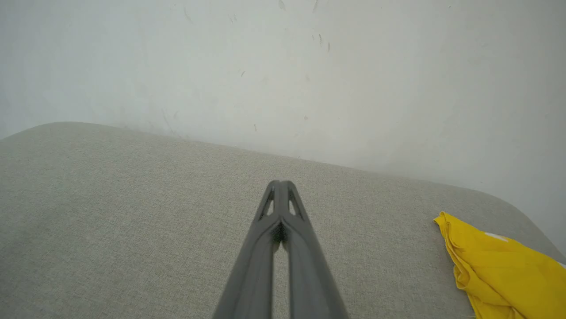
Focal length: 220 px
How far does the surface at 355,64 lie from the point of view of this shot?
16.8 inches, roughly.
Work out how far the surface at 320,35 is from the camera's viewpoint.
I'd estimate 16.2 inches.
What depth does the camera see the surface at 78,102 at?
It's about 25.5 inches away.
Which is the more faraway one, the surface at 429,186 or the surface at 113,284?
The surface at 429,186 sits farther back.
